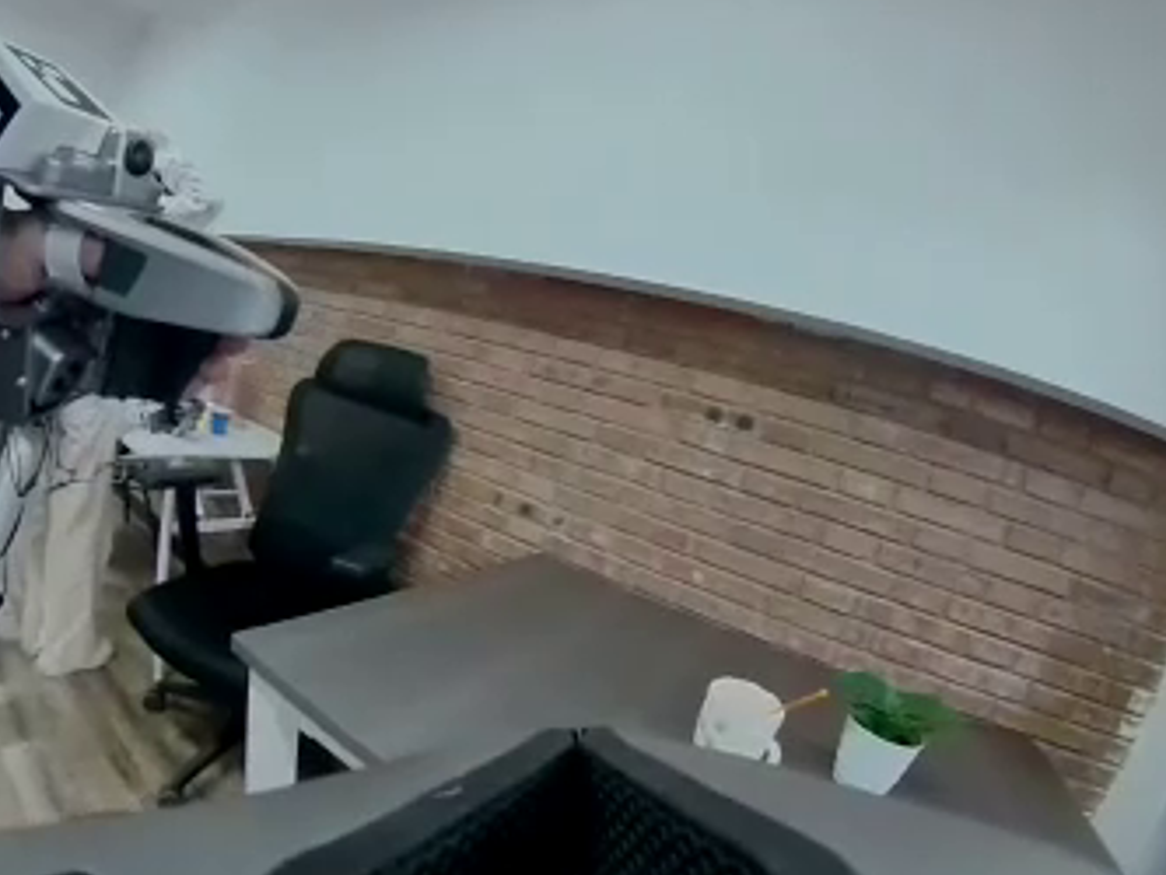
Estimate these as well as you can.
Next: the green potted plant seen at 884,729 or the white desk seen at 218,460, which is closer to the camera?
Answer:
The green potted plant
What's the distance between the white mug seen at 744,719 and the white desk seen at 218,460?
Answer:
144.3 centimeters
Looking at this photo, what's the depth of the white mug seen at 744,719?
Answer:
59.9 centimeters
